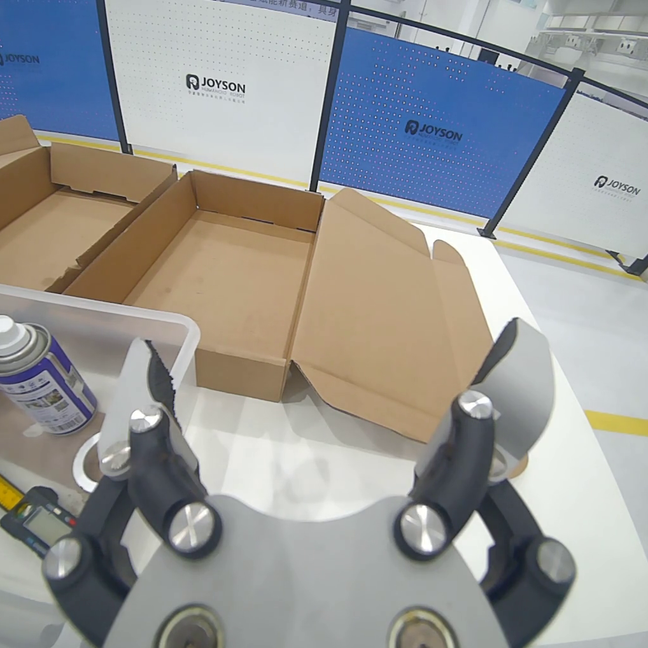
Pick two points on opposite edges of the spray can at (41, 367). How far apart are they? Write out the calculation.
True size ≈ 4.4 cm
Opposite edges: (8, 396), (62, 350)
Size in pixels = sqrt((62 - 8)^2 + (396 - 350)^2) = 71 px
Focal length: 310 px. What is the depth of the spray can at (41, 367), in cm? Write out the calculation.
Distance = focal length * true size / size in pixels = 310 * 4.4 / 71 = 19.2 cm
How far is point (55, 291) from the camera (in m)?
0.271
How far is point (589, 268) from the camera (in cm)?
223.1
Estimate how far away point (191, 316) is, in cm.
35.0
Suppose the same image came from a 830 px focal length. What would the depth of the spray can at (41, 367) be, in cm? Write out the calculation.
Distance = focal length * true size / size in pixels = 830 * 4.4 / 71 = 51.4 cm
